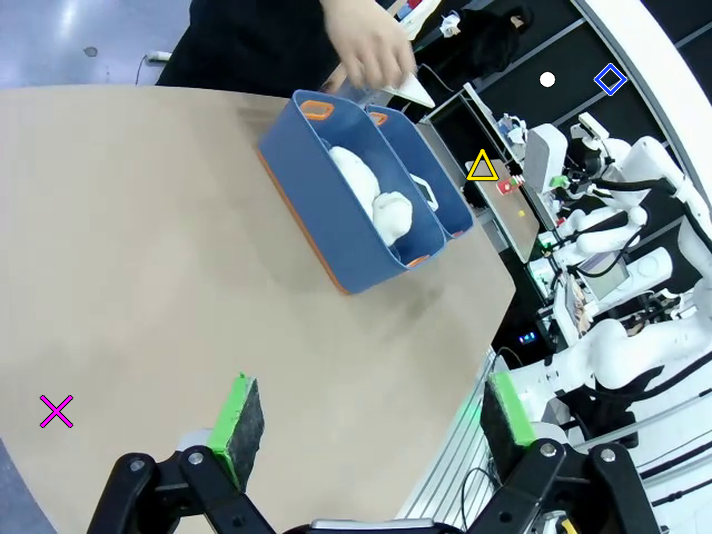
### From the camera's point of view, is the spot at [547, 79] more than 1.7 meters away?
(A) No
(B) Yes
B

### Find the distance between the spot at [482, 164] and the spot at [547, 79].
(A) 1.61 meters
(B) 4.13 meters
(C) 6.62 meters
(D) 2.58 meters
D

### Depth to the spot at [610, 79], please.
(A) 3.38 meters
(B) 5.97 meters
A

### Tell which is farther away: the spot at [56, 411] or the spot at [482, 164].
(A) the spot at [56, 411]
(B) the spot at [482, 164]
B

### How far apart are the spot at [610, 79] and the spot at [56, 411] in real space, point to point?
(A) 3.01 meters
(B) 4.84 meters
B

